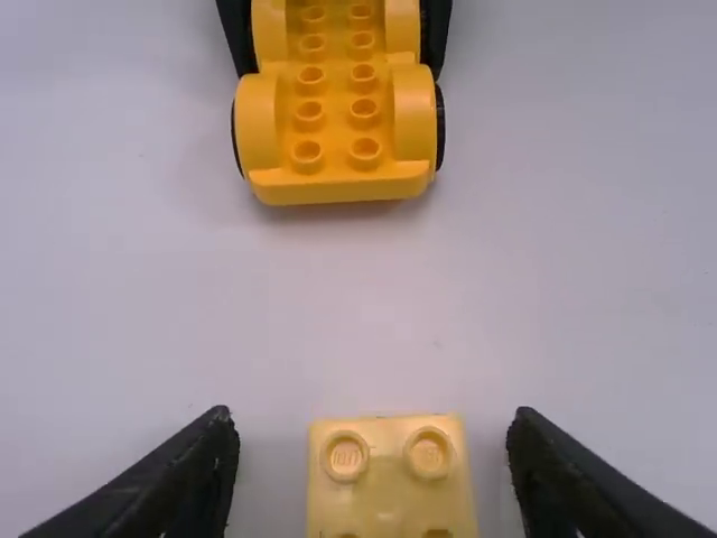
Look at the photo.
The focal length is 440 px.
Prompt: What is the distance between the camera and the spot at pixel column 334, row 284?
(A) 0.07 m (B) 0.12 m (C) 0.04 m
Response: B

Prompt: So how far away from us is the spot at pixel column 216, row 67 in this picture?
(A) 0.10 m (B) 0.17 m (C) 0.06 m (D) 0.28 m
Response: B

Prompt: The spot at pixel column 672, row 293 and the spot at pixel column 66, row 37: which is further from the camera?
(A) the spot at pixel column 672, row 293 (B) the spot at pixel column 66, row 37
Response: B

